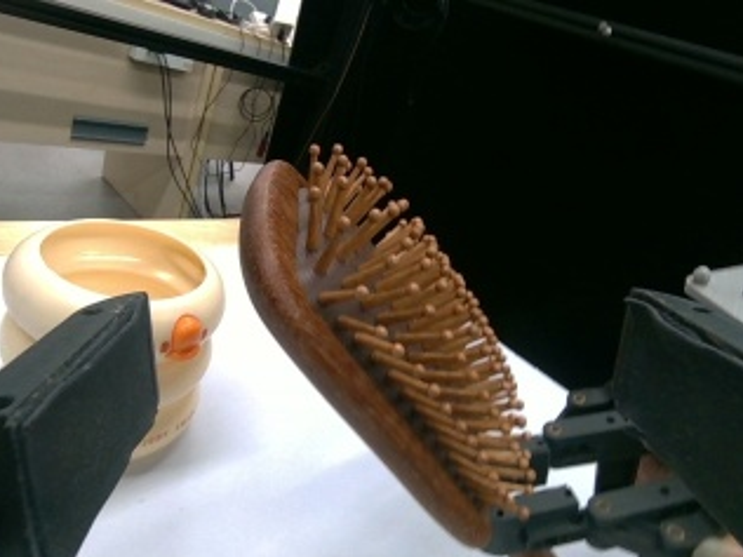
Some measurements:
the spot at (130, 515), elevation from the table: 0.0cm
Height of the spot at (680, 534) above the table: 12.3cm
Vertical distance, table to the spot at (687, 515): 12.6cm
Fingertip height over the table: 17.6cm
